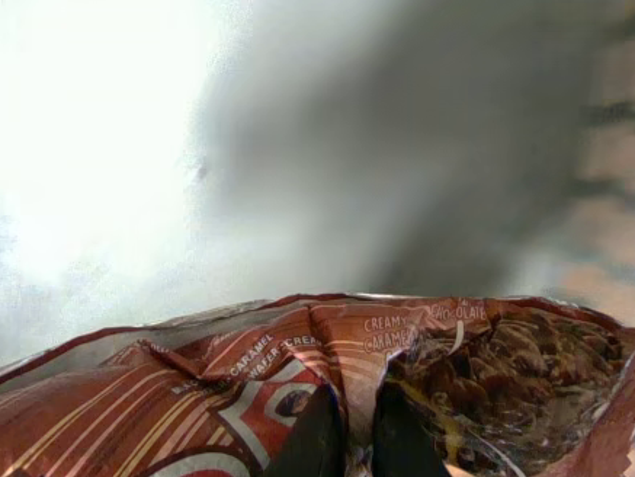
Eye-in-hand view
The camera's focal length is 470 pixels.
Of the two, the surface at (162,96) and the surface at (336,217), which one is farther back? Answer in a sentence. Of the surface at (162,96) and the surface at (336,217), the more distant from the viewpoint is the surface at (336,217).
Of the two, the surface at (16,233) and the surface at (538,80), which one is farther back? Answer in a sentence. Of the surface at (16,233) and the surface at (538,80), the more distant from the viewpoint is the surface at (538,80).
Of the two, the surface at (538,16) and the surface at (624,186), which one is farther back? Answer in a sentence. Of the surface at (538,16) and the surface at (624,186), the more distant from the viewpoint is the surface at (624,186).
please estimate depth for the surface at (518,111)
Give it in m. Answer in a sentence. From the viewpoint of this photo, the surface at (518,111) is 0.248 m away.
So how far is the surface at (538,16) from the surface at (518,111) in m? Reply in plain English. Straight-line distance, the surface at (538,16) to the surface at (518,111): 0.047 m.
